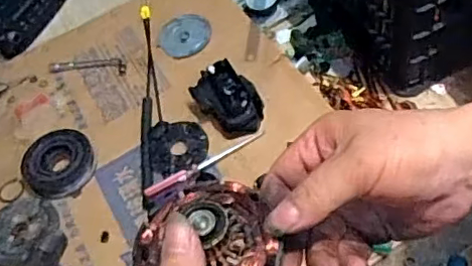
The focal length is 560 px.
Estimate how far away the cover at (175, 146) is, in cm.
88.4
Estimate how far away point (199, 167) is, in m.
0.84
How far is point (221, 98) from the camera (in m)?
0.88
